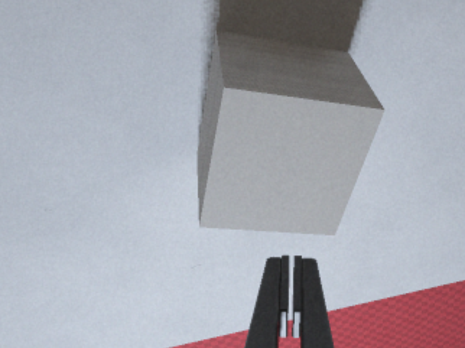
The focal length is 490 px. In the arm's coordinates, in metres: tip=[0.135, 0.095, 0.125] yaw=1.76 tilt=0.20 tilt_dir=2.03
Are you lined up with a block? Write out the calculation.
Block: pixel (282, 136)
Going straight down, the gripper lands at: (269, 171)
Offset right in the picture ≈ 0.004 m
Offset up in the picture ≈ 0.015 m
Picture right, in the arm's axes = (cos(yaw), sin(yaw)) = (cos(1.76), sin(1.76)) = (-0.188, 0.982)
Picture up, in the arm's axes = (-sin(yaw), cos(yaw)) = (-0.982, -0.188)
Move = offset right * picture right + offset up * picture up = 0.004 * (-0.188, 0.982) + 0.015 * (-0.982, -0.188) = (-0.015, 0.001) m
Target = tip + move = (0.135, 0.095) + (-0.015, 0.001) = (0.120, 0.096) m
Distance to move = sqrt((-0.015)^2 + 0.001^2) = 0.015 m
Lined up (within 0.02 m)? 0.015 < 0.02, so yes
